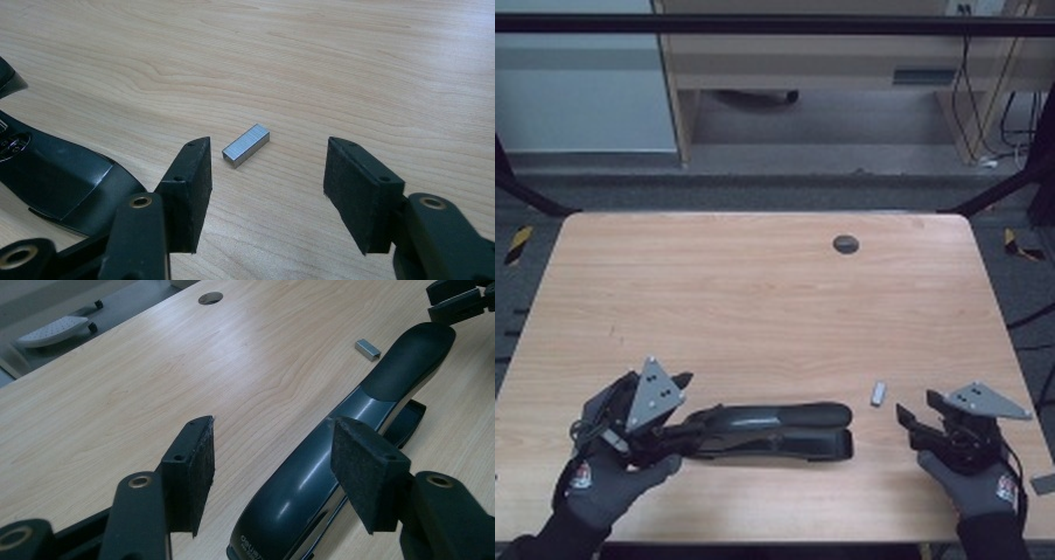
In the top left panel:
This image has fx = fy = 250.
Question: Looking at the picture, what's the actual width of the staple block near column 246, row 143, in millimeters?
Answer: 15 mm

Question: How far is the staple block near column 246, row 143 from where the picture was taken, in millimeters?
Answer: The camera is 176 mm from the staple block near column 246, row 143.

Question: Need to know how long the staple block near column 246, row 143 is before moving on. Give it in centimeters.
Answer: It's about 3.6 cm long.

